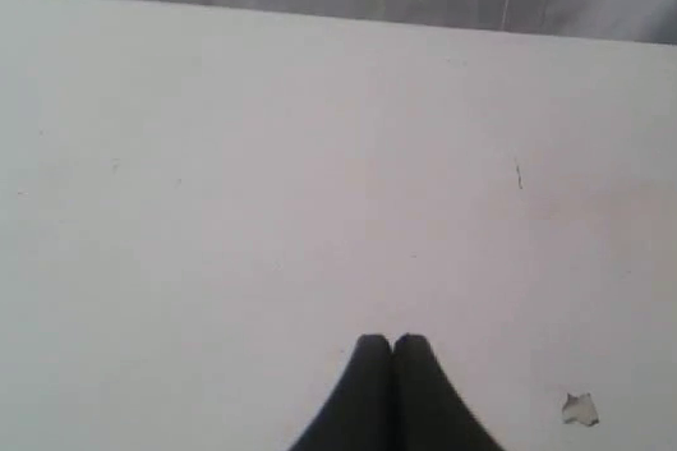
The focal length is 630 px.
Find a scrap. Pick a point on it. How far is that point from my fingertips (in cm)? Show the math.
Where the fingertips would meet: at (393, 379), depth ≈ 12.0 cm
Scrap: at (580, 410), depth ≈ 36.7 cm
Ahead = object depth - fingertip depth = 36.7 - 12.0 = 24.7 cm
Right of the fingertips ≈ 11.2 cm
Down from the fingertips ≈ 8.3 cm
Distance = √(ahead² + right² + down²) = √(24.7² + 11.2² + 8.3²) = 28.4 cm
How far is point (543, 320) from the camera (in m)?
0.414
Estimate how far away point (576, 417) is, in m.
0.363
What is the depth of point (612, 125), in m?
0.598
